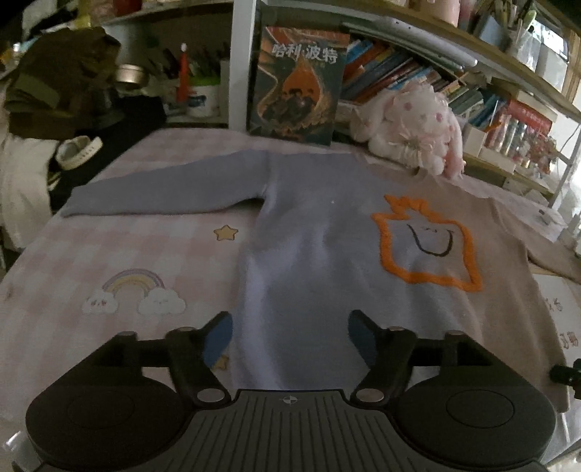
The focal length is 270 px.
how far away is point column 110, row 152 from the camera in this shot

~38.4 cm

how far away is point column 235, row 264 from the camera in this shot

~25.5 cm

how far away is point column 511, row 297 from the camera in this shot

~24.4 cm

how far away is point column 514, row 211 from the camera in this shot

~44.9 cm

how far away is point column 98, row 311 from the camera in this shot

~19.3 cm

